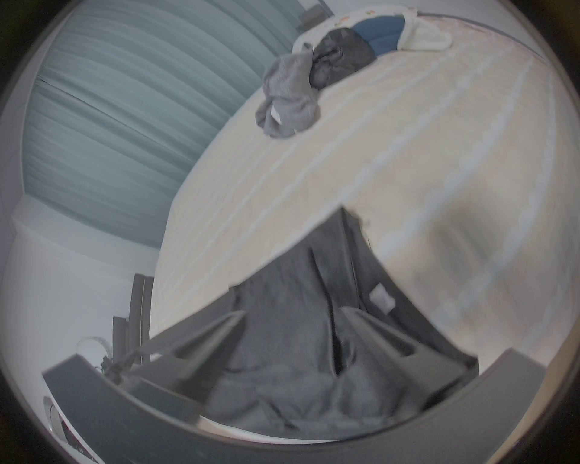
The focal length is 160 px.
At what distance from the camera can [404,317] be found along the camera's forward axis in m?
0.099

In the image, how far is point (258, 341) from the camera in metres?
0.172

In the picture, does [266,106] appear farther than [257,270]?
Yes

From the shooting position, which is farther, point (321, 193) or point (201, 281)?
point (201, 281)

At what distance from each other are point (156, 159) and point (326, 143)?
1716mm

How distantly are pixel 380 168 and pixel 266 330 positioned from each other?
9.13 inches

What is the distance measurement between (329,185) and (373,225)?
0.259 ft

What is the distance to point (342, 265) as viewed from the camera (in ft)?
0.484

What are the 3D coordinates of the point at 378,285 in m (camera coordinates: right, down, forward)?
(0.078, 0.046, 0.121)

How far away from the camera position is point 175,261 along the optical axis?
0.544 meters

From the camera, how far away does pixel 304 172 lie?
0.229 metres

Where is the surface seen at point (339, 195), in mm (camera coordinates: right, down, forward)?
(60, -43, 177)

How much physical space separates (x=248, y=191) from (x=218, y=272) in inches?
6.91

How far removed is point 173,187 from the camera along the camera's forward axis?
4.693 ft

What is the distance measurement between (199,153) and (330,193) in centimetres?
156.3

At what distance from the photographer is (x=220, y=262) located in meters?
0.296

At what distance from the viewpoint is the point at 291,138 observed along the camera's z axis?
28.6 centimetres

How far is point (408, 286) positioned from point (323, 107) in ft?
1.103

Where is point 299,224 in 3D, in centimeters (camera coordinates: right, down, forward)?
(1.3, -1.0, 20.1)

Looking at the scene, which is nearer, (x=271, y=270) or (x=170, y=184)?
(x=271, y=270)

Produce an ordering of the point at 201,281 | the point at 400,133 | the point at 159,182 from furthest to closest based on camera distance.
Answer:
the point at 159,182 > the point at 201,281 > the point at 400,133

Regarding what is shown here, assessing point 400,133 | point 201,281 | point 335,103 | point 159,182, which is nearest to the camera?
point 400,133

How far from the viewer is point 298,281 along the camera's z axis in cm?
17.0
